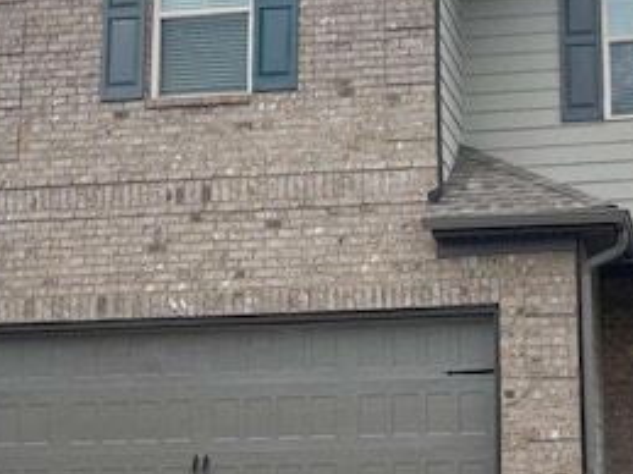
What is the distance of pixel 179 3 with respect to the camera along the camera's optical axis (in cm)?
1069

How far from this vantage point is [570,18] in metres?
10.9

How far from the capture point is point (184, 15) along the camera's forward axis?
10.7 meters

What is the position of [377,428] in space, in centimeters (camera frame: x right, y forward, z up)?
(49, 955, -153)

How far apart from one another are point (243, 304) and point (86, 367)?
150 centimetres

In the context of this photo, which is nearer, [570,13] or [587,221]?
[587,221]

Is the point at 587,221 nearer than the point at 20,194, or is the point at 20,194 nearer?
the point at 587,221

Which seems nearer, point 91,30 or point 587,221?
point 587,221

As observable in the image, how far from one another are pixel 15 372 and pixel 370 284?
3.18 metres

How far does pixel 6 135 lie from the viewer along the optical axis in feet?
35.3

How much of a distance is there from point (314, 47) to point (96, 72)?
1924 millimetres

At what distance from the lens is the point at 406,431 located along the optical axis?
9.49m

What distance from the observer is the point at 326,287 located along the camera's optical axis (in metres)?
9.72

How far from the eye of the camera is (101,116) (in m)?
10.6

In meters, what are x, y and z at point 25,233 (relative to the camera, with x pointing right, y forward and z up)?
(-2.43, 10.54, 0.03)

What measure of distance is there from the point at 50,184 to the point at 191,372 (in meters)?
2.04

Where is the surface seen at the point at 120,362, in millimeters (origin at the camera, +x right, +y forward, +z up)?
(-1605, 10260, -1049)

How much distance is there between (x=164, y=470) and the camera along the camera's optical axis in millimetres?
9994

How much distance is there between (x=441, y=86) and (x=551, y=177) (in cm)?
146

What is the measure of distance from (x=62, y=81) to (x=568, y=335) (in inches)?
193

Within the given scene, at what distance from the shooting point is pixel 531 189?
9527mm
